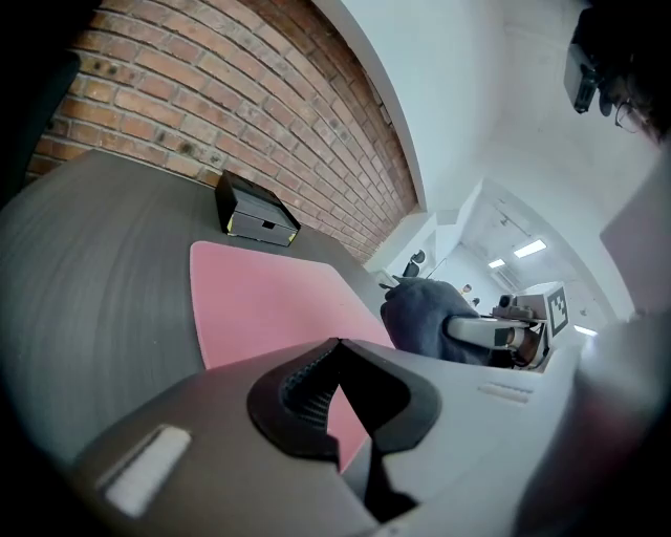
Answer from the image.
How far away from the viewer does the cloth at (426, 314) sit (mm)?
152 mm.
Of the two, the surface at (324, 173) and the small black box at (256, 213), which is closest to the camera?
The small black box at (256, 213).
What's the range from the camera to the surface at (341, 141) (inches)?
22.6 in.
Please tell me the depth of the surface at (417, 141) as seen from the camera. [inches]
24.4 in.
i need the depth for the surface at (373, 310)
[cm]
52.0 cm.
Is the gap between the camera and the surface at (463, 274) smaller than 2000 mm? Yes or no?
No.
